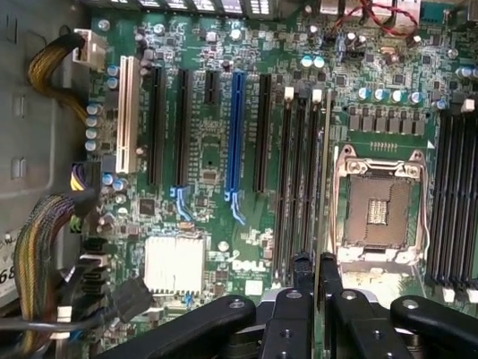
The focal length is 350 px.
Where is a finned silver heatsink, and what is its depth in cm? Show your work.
Location: (174, 264)
Endpoints: (145, 262), (204, 264)
Span in pixels = sqrt((204 - 145)**2 + (264 - 262)**2) = 59 px
Physical span ~ 4.4 cm
Distance = focal length * physical span / span in pixels = 350 * 4.4 / 59 = 26.1 cm
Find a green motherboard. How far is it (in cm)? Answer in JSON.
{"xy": [216, 128], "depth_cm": 27.4}
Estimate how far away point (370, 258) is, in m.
0.280
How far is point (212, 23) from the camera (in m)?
0.269
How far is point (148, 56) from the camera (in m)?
0.266
